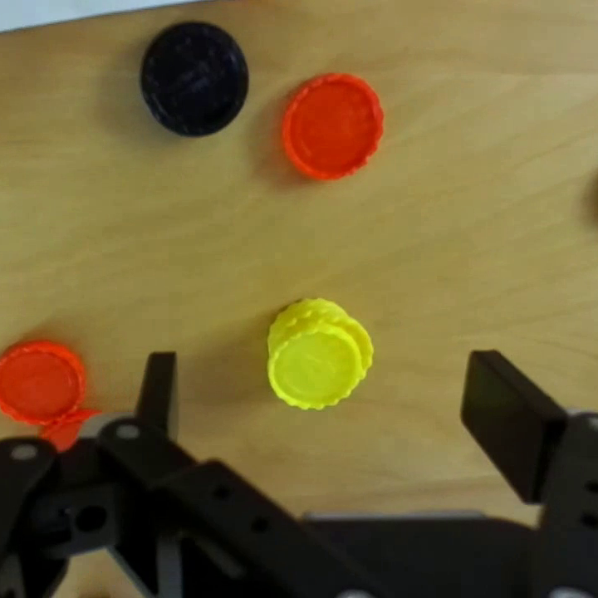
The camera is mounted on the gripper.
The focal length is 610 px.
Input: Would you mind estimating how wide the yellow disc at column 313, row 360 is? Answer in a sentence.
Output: The span of the yellow disc at column 313, row 360 from edge to edge is 3.2 centimeters.
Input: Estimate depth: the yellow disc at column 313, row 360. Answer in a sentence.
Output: The estimated depth of the yellow disc at column 313, row 360 from the camera is 20.7 centimeters.
